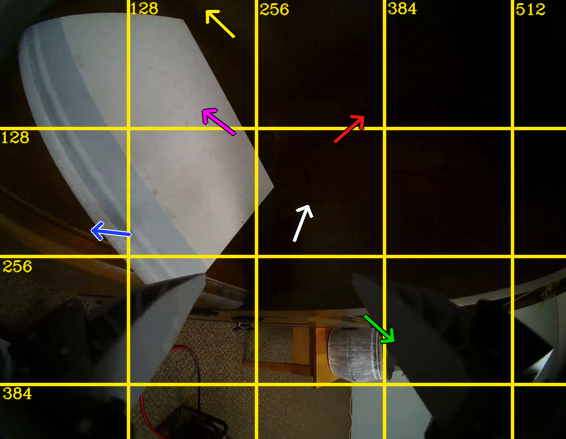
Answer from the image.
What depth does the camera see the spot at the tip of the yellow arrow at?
21.9 centimeters
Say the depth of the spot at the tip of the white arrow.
27.6 centimeters
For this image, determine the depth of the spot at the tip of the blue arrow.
12.9 centimeters
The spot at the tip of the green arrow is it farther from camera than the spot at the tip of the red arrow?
No
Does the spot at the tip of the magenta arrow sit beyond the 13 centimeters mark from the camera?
Yes
